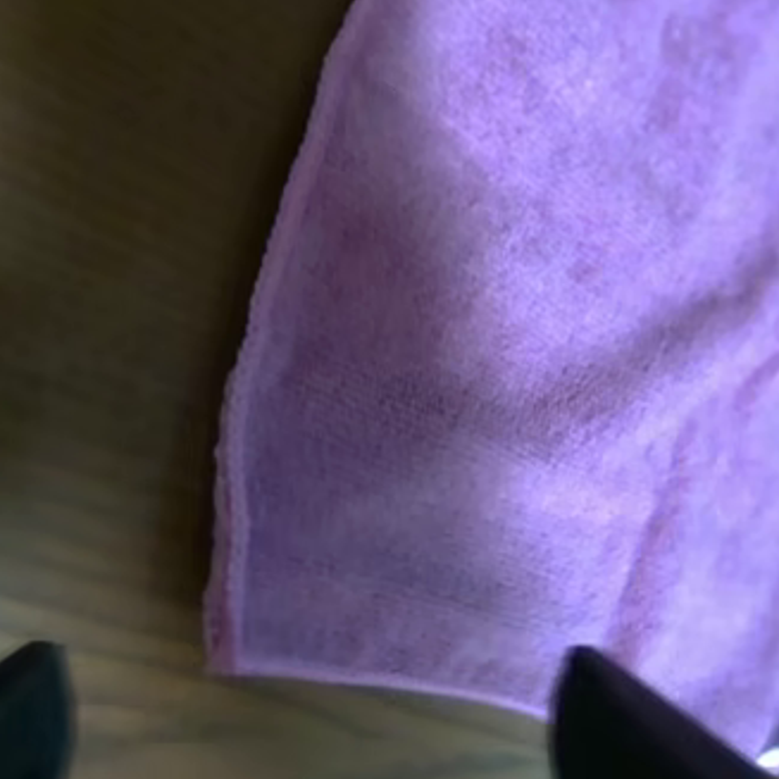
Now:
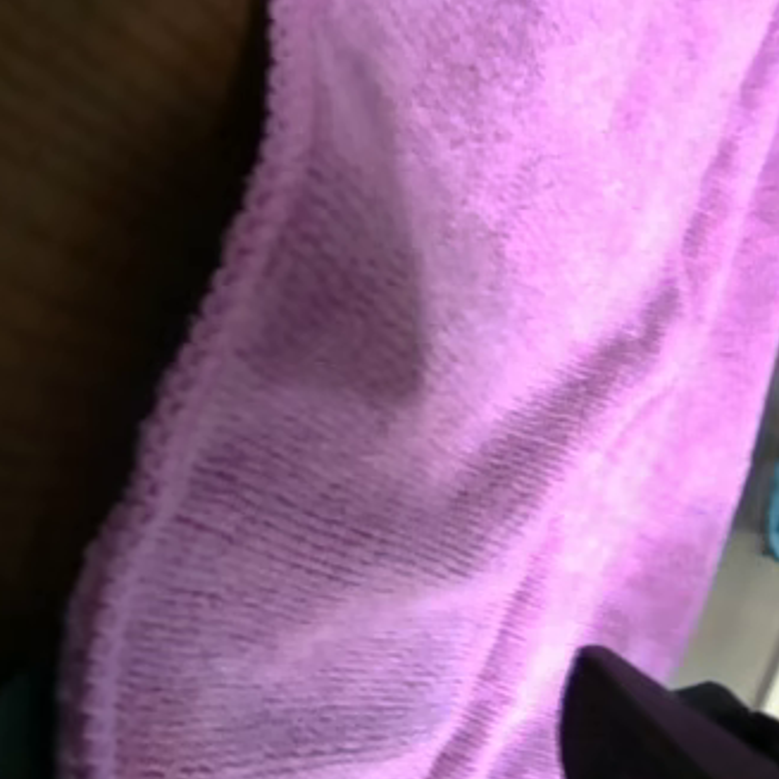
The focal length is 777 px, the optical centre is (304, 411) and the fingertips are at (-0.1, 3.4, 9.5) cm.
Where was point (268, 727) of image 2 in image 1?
[386, 559]
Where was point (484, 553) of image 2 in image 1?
[564, 446]
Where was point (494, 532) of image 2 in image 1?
[573, 431]
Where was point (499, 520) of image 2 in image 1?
[578, 423]
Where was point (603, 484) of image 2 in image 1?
[740, 436]
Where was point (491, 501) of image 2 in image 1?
[571, 409]
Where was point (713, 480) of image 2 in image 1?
out of view
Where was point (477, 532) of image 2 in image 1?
[556, 429]
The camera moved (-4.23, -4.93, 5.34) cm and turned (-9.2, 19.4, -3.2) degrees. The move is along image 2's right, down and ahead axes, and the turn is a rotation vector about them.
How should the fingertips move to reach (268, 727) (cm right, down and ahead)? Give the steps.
Match in image 1: (386, 559)
Lens distortion: small
Corrected for the turn = (386, 559) rotated by (9.2, -19.4, 3.2) degrees = (115, 430)
Parallax in y = 430 - 727 = -297 px
Pixels from centre = 430 - 411 = 19 px
Depth = (focal length * move down - pixels from centre * move ahead) / parallax = (777 * (-4.93) - 19 * 5.34) / (-297) = (-3830.61 - 101.46) / (-297) = -3932.07 / (-297) = 13.2 cm
Right of the camera = (x - centre x) * depth / focal length = (268 - 304) * 13.2 / 777 = -0.6 cm
Down from the camera = (y - centre y) * depth / focal length = (727 - 411) * 13.2 / 777 = 5.4 cm
From the fingertips = (right, down, depth) - fingertips = (-0.6, 5.4, 13.2) - (-0.1, 3.4, 9.5) = (-0.5, 2.0, 3.7) cm
Between the fingers? no
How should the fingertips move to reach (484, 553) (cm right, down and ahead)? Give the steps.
Match in image 1: (564, 446)
Lens distortion: small
Corrected for the turn = (564, 446) rotated by (9.2, -19.4, 3.2) degrees = (293, 328)
Parallax in y = 328 - 553 = -225 px
Pixels from centre = 328 - 411 = -83 px
Depth = (focal length * move down - pixels from centre * move ahead) / parallax = (777 * (-4.93) - (-83) * 5.34) / (-225) = (-3830.61 - (-443.22)) / (-225) = -3387.39 / (-225) = 15.1 cm
Right of the camera = (x - centre x) * depth / focal length = (484 - 304) * 15.1 / 777 = 3.5 cm
Down from the camera = (y - centre y) * depth / focal length = (553 - 411) * 15.1 / 777 = 2.8 cm
From the fingertips = (right, down, depth) - fingertips = (3.5, 2.8, 15.1) - (-0.1, 3.4, 9.5) = (3.6, -0.6, 5.6) cm
Between the fingers? no
